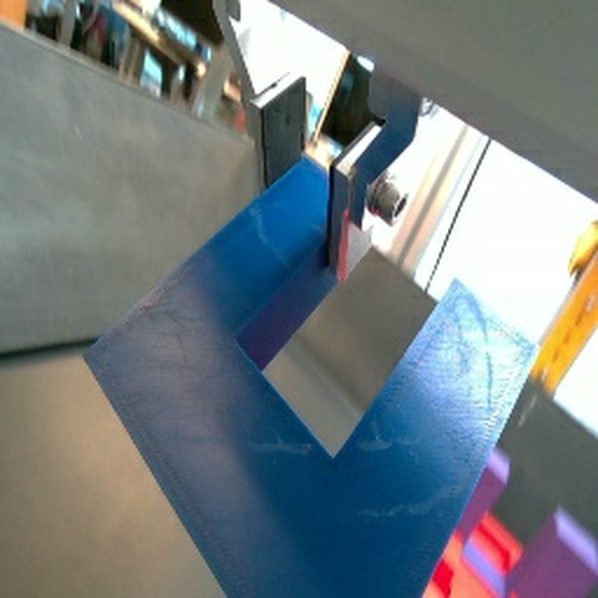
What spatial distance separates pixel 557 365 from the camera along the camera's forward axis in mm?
435

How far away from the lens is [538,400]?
408mm

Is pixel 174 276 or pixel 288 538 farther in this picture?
pixel 174 276

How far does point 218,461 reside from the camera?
0.450 feet

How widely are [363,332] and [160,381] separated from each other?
1.225ft

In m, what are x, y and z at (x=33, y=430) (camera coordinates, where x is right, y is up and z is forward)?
(-0.175, -0.067, 0.244)

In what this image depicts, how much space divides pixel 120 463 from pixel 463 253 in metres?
0.569

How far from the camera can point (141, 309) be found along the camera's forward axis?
0.548 feet

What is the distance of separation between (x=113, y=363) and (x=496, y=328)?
0.562 ft

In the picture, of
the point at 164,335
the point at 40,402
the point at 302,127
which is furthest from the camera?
the point at 40,402

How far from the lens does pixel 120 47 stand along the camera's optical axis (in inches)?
129.65

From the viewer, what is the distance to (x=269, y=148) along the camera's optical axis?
7.70 inches

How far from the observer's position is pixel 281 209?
200 millimetres

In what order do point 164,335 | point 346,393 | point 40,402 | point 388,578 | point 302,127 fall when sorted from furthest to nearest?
point 346,393
point 40,402
point 302,127
point 164,335
point 388,578

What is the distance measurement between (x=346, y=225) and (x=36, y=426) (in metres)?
0.233

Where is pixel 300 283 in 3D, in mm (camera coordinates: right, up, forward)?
(4, 6, 184)

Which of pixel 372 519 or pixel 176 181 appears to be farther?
pixel 176 181

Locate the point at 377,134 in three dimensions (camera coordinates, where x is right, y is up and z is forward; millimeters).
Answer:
(37, 54, 160)

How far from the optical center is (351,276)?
50.7 centimetres

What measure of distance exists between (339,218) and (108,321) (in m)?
0.256

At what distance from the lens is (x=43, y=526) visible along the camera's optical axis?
0.208 meters

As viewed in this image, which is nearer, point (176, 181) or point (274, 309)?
point (274, 309)

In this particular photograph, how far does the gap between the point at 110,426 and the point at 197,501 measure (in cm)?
18.0
